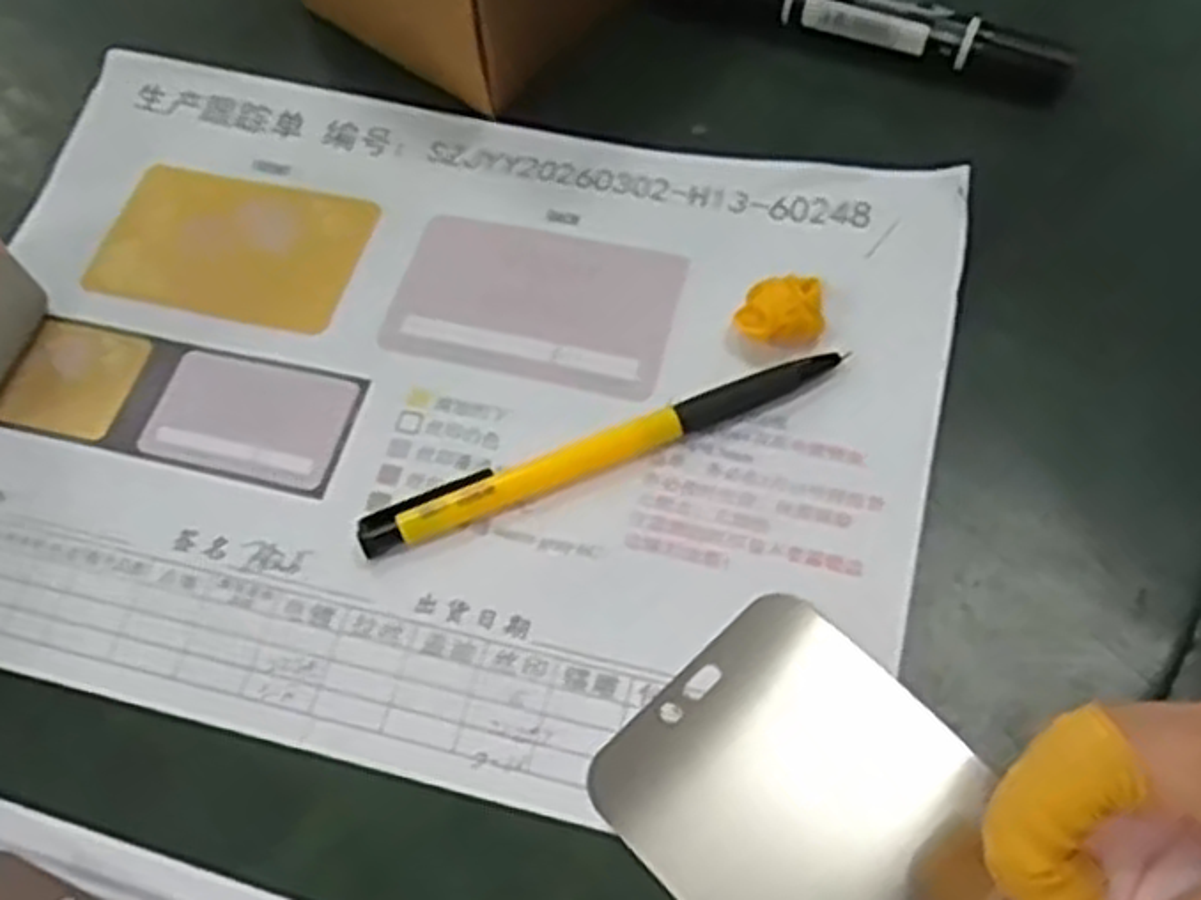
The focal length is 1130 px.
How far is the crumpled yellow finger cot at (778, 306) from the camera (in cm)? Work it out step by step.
Edge pixels: (732, 318), (824, 318)
Actual span parallel to the image plane ~ 2.7 cm
Span in the image = 824 - 732 = 92 px
Depth = focal length * actual span / span in the image = 1130 * 2.7 / 92 = 33.2 cm
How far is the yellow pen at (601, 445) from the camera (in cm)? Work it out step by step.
Edge pixels: (360, 541), (843, 355)
Actual span parallel to the image plane ~ 14.3 cm
Span in the image = sqrt((843 - 360)**2 + (541 - 355)**2) = 518 px
Depth = focal length * actual span / span in the image = 1130 * 14.3 / 518 = 31.2 cm
